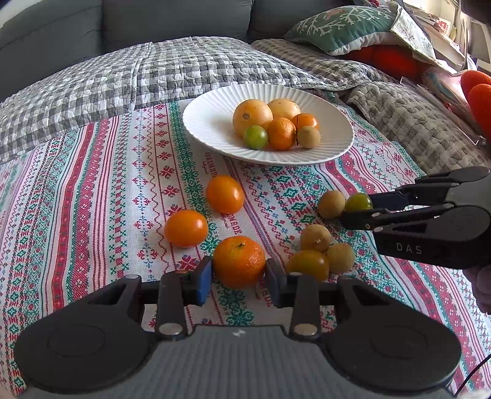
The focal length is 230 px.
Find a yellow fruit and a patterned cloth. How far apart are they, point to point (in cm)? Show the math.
Yellow fruit: pixel (251, 112), depth ≈ 24.9 cm
Patterned cloth: pixel (87, 203), depth ≈ 20.4 cm
Difference in the image plane ≈ 20.4 cm
Depth difference = 24.9 - 20.4 = 4.5 cm
Distance = √(difference in the image plane² + depth difference²) = √(20.4² + 4.5²) = 20.9 cm
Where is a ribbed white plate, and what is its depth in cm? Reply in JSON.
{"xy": [207, 118], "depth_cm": 27.4}
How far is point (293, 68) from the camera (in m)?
0.385
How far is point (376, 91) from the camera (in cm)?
34.4
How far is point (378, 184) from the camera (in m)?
0.240
